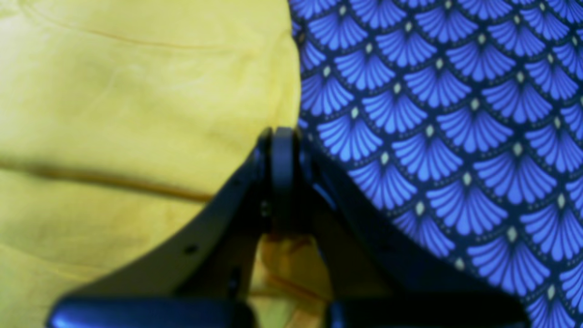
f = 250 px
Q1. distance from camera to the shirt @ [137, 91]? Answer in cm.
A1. 12.8

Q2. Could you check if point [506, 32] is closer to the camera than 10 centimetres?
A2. No

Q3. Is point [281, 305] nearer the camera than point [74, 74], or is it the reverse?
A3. point [281, 305]

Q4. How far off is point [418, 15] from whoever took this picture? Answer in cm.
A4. 14.5

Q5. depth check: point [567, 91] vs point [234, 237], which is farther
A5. point [567, 91]

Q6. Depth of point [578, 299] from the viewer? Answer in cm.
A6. 10.1

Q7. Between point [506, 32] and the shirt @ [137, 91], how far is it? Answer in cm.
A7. 20.5

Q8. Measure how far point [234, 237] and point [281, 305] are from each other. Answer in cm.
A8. 4.9

